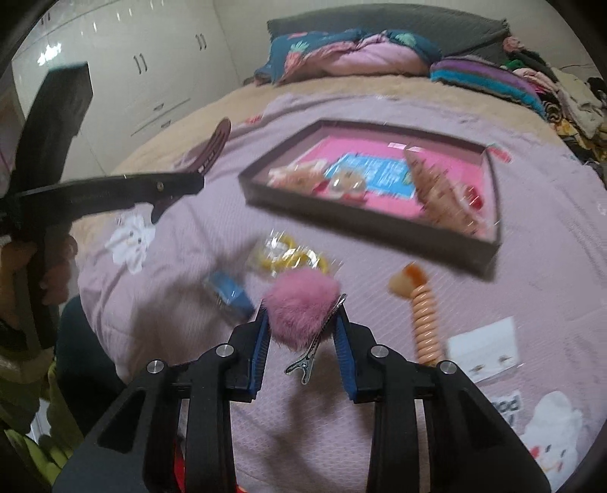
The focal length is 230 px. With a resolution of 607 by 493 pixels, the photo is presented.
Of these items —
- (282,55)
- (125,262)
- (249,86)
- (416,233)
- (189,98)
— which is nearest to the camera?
(416,233)

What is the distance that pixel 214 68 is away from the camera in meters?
1.94

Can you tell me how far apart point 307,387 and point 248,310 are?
0.08m

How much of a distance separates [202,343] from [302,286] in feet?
0.43

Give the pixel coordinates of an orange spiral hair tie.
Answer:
(427, 314)

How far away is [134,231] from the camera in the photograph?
0.33 metres

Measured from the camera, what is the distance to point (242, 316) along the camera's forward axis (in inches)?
7.43

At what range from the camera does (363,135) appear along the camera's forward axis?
368 mm

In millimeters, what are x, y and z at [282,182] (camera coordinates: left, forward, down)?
(23, 278, -82)

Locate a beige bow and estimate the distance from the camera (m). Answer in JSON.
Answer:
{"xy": [444, 193], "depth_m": 0.175}

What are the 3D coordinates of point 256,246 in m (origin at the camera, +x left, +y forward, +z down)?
(0.048, 0.245, -0.003)

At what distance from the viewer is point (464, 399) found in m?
0.05

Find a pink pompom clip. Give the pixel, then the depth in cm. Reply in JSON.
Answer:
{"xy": [302, 309], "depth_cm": 10.2}

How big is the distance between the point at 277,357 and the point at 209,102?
2788 mm

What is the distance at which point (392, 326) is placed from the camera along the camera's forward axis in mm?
160

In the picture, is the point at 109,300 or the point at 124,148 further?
the point at 124,148

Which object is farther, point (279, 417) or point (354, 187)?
point (354, 187)

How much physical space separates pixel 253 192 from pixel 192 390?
258 millimetres

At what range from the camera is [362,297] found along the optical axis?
0.18m

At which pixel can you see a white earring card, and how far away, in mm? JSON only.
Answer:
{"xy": [483, 349], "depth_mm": 118}

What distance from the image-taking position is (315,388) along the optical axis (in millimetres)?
142
